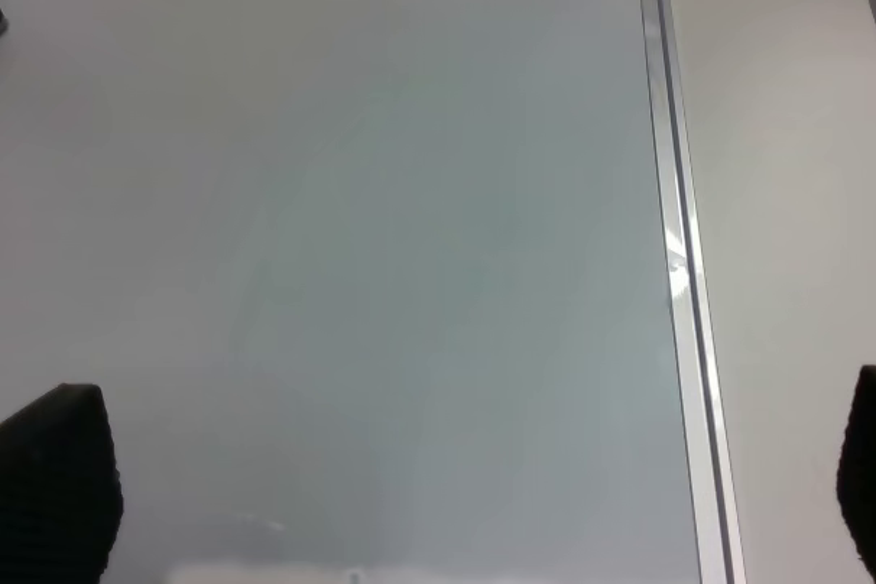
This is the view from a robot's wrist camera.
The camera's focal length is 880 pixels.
- aligned with the whiteboard seen at (363, 179) within 0.041 m?
[A] Yes
[B] No
- [B]
